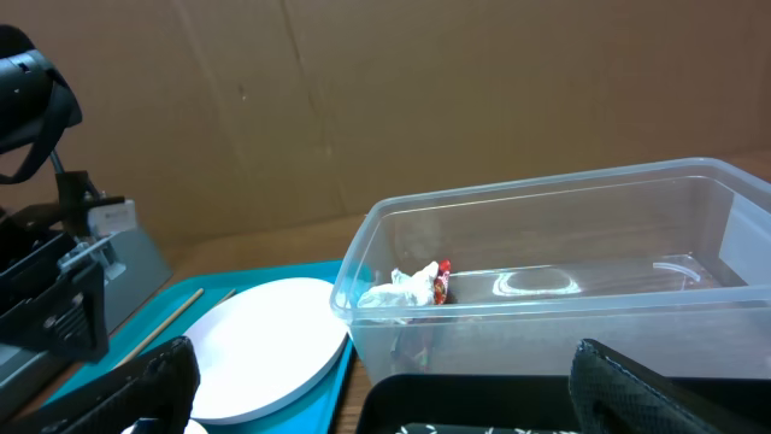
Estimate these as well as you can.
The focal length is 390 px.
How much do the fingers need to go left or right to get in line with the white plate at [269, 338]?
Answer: About 119 mm left, I think.
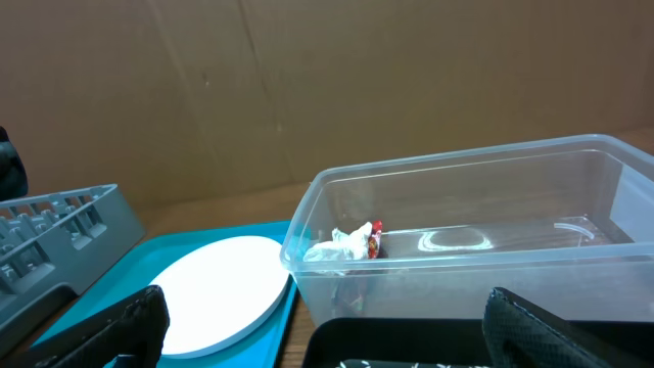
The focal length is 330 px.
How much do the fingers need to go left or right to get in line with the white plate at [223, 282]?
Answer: About 128 mm left, I think.
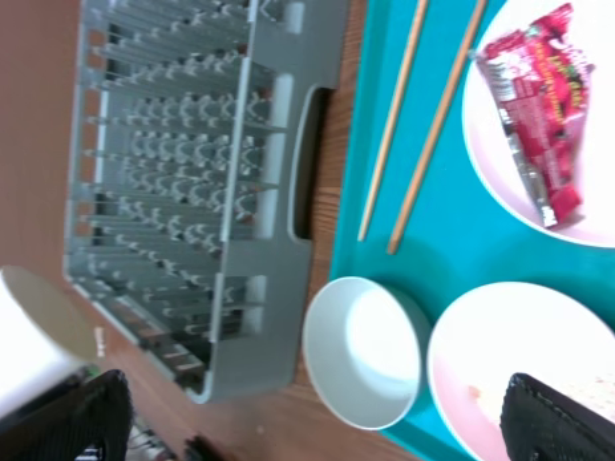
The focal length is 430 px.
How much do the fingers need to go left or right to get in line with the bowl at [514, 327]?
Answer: About 134 mm right, I think.
